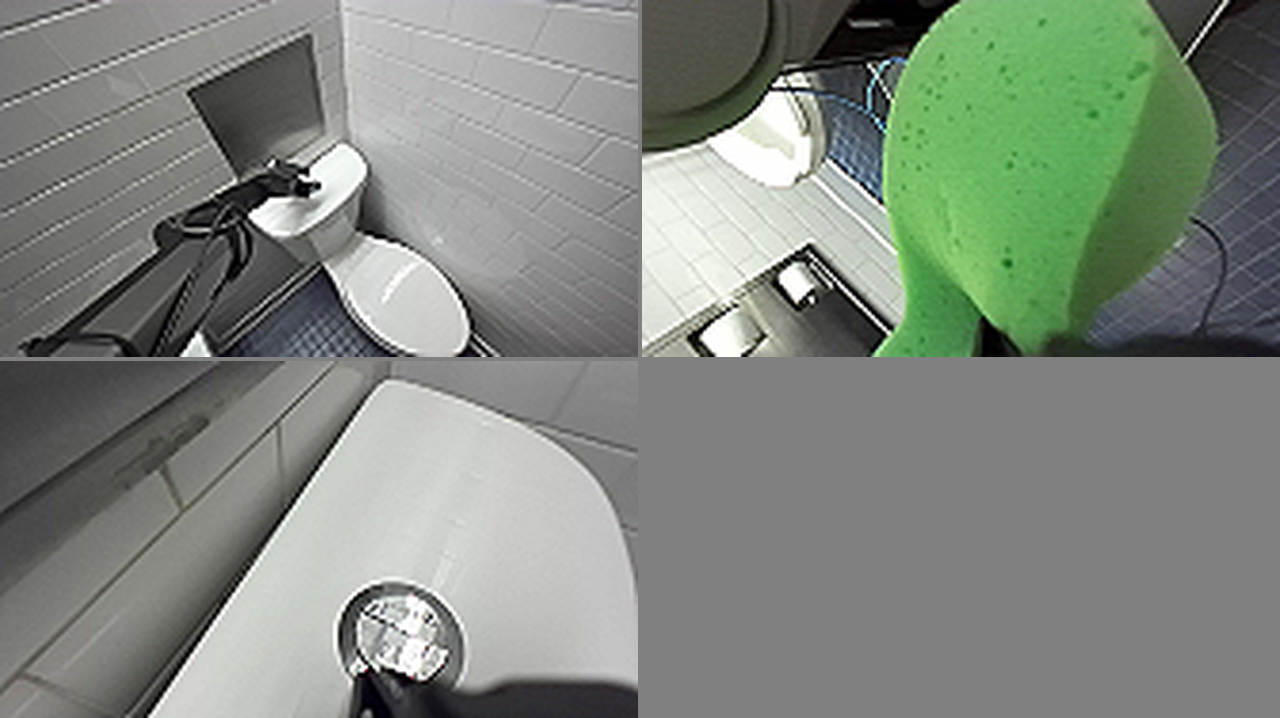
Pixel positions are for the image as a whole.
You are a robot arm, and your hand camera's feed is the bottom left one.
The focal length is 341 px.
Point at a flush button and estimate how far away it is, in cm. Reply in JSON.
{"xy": [400, 632], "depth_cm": 17.4}
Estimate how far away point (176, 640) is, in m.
0.20
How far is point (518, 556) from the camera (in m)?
0.20
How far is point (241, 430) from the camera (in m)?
0.18
